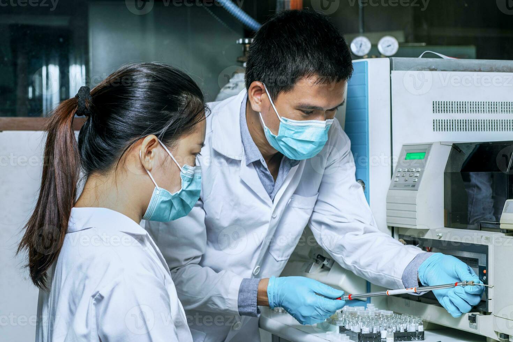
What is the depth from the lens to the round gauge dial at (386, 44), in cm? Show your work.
Edge pixels: (377, 46), (399, 46)
Real span across the line of sight ≈ 11.8 cm
Span in the image = 399 − 377 = 22 px
Focal length ≈ 480 px
Distance = focal length × real span ÷ span in the image = 480 × 11.8 ÷ 22 = 257.5 cm
